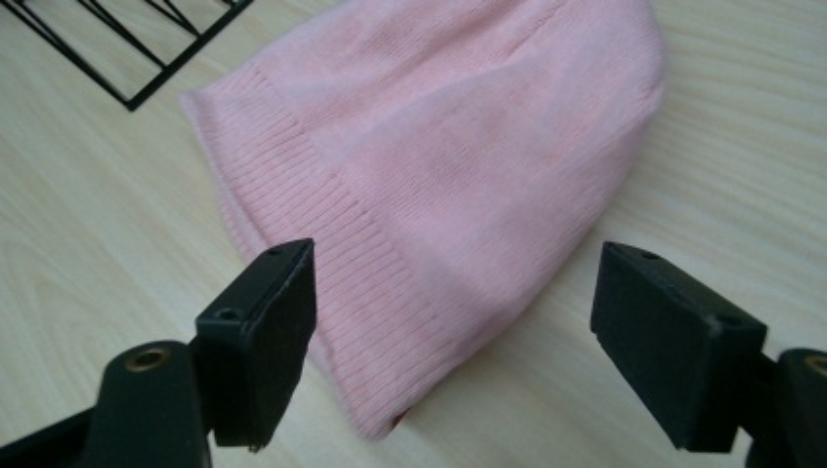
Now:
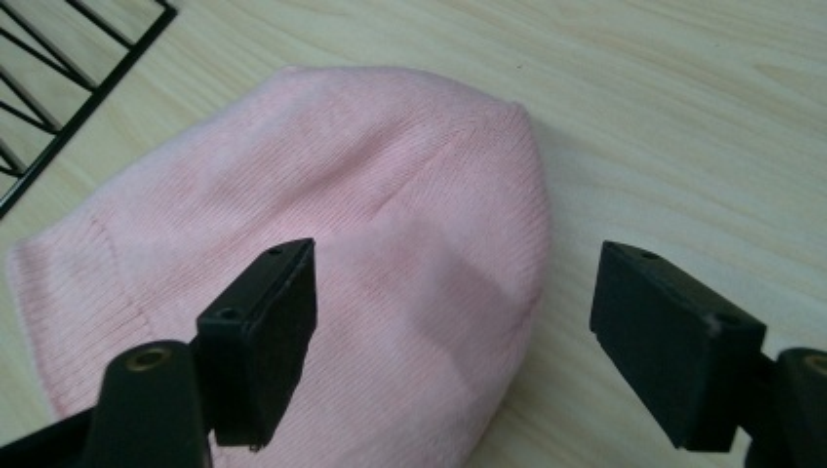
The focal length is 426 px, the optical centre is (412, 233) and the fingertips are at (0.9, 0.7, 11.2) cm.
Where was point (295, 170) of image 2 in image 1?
[450, 14]
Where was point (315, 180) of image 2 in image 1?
[463, 26]
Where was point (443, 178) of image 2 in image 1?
[571, 20]
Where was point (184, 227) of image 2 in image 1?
[341, 71]
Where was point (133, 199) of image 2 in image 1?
[298, 50]
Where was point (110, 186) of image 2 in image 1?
[276, 43]
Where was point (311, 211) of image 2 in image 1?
[452, 59]
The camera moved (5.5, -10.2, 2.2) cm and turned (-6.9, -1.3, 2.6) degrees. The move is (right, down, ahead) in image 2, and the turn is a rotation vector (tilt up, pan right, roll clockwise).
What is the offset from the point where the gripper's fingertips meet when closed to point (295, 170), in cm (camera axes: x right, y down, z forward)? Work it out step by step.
Match in image 1: (450, 14)
Lens distortion: small
Corrected for the turn = (450, 14) rotated by (6.9, 1.3, -2.6) degrees = (451, -58)
Shift in y = -58 - 170 = -228 px
Pixels from centre = -58 - 233 = -291 px
Depth = (focal length * move down - pixels from centre * move ahead) / shift = (426 * (-10.2) - (-291) * 2.2) / (-228) = (-4345.2 - (-640.2)) / (-228) = -3705 / (-228) = 16.2 cm
Right of the camera = (x - centre x) * depth / focal length = (295 - 412) * 16.2 / 426 = -4.4 cm
Down from the camera = (y - centre y) * depth / focal length = (170 - 233) * 16.2 / 426 = -2.4 cm
Offset = (right, down, depth) - fingertips = (-4.4, -2.4, 16.2) - (0.9, 0.7, 11.2) = (-5.3, -3.1, 5.0) cm
Between the fingers? no
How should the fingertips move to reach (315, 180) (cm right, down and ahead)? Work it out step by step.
Match in image 1: (463, 26)
Lens distortion: small
Corrected for the turn = (463, 26) rotated by (6.9, 1.3, -2.6) degrees = (465, -45)
Shift in y = -45 - 180 = -225 px
Pixels from centre = -45 - 233 = -278 px
Depth = (focal length * move down - pixels from centre * move ahead) / shift = (426 * (-10.2) - (-278) * 2.2) / (-225) = (-4345.2 - (-611.6)) / (-225) = -3733.6 / (-225) = 16.6 cm
Right of the camera = (x - centre x) * depth / focal length = (315 - 412) * 16.6 / 426 = -3.8 cm
Down from the camera = (y - centre y) * depth / focal length = (180 - 233) * 16.6 / 426 = -2.1 cm
Offset = (right, down, depth) - fingertips = (-3.8, -2.1, 16.6) - (0.9, 0.7, 11.2) = (-4.7, -2.8, 5.4) cm
Between the fingers? no
